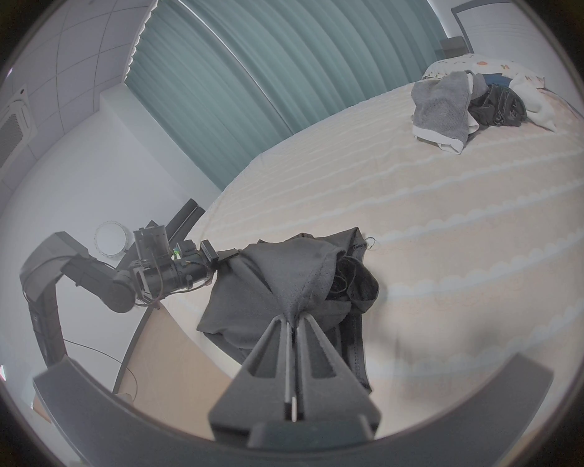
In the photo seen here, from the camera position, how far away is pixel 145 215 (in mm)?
1774

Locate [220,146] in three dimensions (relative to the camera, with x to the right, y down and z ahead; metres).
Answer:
(-0.951, -1.169, 1.894)

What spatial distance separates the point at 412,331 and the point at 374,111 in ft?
2.704

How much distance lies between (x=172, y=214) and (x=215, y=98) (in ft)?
5.564

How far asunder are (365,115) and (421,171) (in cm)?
58.7

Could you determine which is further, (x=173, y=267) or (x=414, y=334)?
(x=173, y=267)

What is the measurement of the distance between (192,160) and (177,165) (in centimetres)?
28.1

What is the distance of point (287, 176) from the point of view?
0.569 metres

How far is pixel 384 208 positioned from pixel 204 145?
2486mm

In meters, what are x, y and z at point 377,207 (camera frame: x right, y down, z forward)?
(0.136, -0.041, 0.238)

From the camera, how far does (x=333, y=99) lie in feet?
3.832

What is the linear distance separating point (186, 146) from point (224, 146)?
0.719 meters

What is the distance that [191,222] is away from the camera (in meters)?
2.157

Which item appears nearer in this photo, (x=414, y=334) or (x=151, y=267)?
(x=414, y=334)

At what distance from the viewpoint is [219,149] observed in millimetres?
1942

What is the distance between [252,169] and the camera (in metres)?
1.125

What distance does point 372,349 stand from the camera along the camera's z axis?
125 millimetres

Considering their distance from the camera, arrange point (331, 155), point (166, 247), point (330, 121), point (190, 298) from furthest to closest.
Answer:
point (330, 121), point (331, 155), point (190, 298), point (166, 247)

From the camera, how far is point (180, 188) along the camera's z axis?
6.763 ft

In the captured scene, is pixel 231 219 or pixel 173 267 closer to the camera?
pixel 173 267

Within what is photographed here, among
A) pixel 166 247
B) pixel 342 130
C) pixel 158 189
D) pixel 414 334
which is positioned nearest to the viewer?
pixel 414 334

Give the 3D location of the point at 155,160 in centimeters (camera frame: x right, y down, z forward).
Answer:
(-195.7, -105.7, 175.3)

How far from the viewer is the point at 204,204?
2316 mm
